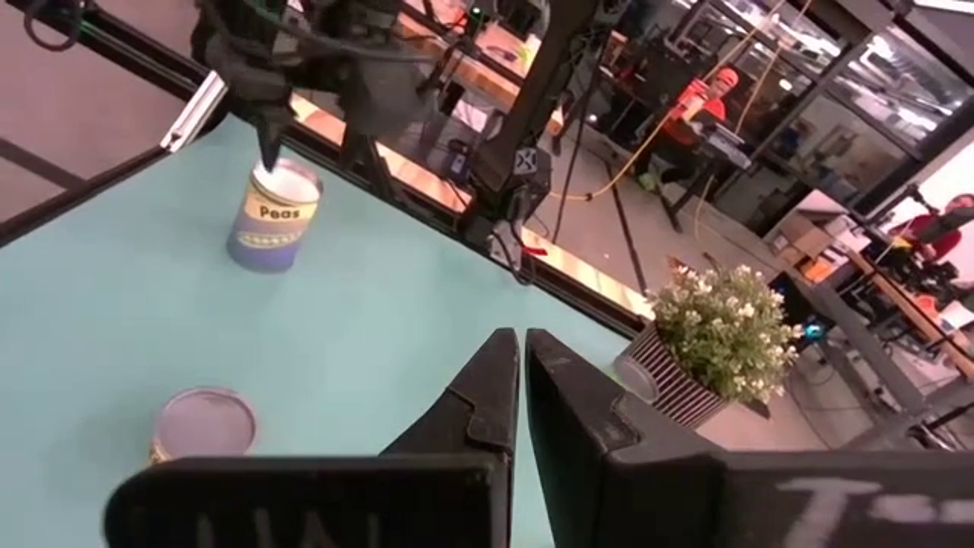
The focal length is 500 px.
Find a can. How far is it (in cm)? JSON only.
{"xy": [282, 198], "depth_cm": 45.5}
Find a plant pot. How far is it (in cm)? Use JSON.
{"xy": [647, 367], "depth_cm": 60.5}
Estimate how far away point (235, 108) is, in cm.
65.2
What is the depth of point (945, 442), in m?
2.713
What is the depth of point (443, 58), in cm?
147.9
